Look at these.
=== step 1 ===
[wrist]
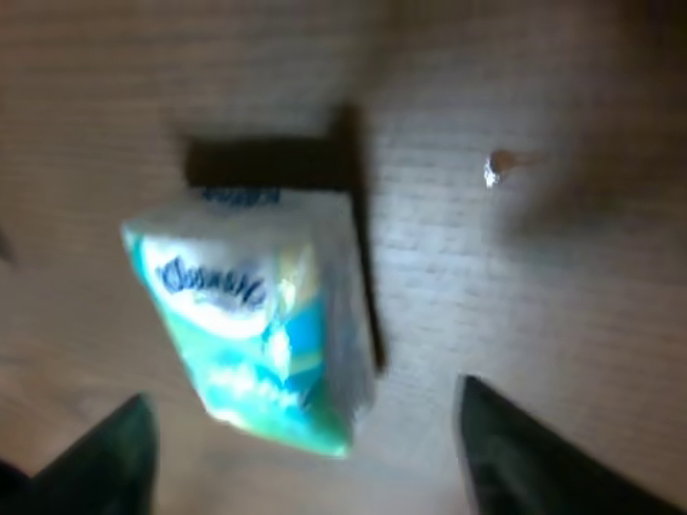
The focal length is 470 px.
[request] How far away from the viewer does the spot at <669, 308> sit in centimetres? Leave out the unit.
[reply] 10.6
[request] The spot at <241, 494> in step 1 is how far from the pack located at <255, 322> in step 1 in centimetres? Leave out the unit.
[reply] 19.0
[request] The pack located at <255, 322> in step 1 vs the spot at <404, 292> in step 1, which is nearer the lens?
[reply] pack located at <255, 322> in step 1
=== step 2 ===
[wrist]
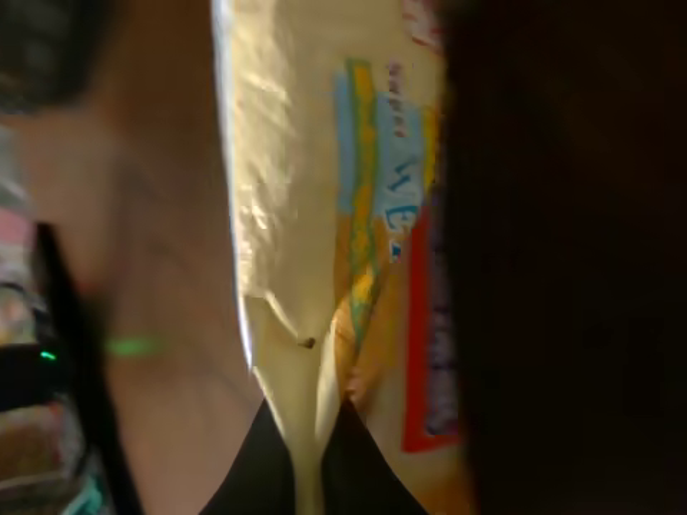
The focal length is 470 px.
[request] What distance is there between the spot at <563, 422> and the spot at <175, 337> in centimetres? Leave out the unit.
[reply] 25.4
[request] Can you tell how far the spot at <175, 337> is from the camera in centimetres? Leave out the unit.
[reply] 32.3
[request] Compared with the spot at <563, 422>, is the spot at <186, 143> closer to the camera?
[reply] no
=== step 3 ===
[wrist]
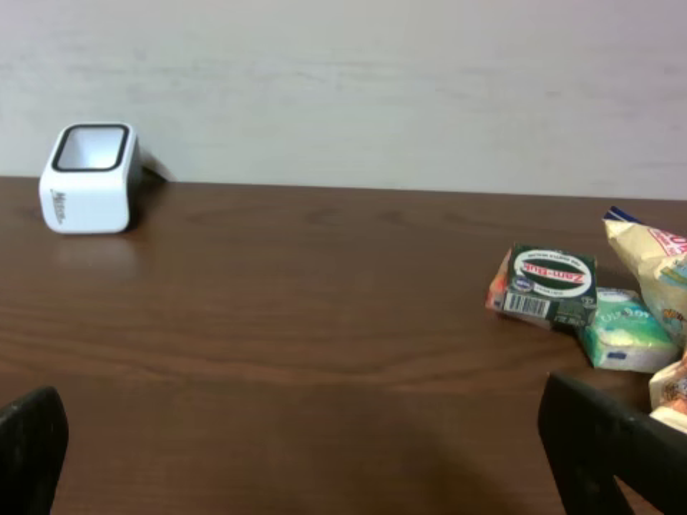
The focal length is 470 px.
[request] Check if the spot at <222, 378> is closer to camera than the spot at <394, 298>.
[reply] yes
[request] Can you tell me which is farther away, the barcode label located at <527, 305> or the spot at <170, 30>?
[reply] spot at <170, 30>
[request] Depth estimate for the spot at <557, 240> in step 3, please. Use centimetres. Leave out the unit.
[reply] 52.9
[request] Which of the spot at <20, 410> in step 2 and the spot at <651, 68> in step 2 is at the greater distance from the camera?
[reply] spot at <20, 410> in step 2
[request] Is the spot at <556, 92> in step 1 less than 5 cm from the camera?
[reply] no
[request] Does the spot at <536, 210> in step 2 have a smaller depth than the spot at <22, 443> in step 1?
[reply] yes
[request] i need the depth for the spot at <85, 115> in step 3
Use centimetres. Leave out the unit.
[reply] 54.0
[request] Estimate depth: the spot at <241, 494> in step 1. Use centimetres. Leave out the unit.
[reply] 24.2
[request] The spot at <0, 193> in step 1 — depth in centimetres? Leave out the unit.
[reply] 15.6
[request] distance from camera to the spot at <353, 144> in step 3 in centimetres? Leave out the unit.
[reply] 57.9
